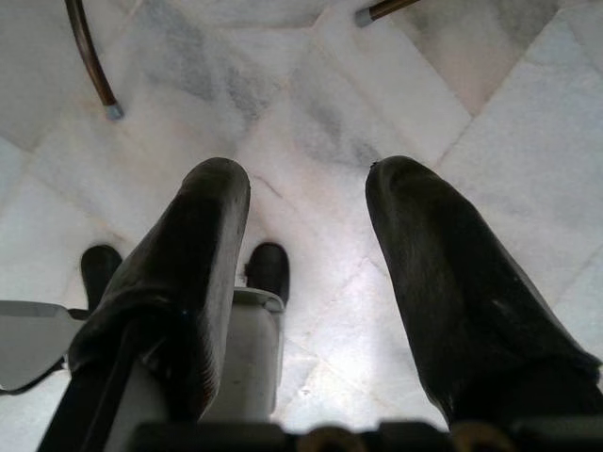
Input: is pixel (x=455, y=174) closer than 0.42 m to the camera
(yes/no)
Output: No
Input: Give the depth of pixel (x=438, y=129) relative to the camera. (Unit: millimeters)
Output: 648 mm
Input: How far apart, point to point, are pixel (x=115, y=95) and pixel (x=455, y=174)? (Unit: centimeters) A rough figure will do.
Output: 59 cm
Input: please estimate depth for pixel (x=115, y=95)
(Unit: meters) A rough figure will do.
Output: 0.62 m
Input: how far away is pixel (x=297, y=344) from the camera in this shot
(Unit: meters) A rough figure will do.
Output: 0.65 m
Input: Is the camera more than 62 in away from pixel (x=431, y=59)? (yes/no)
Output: No
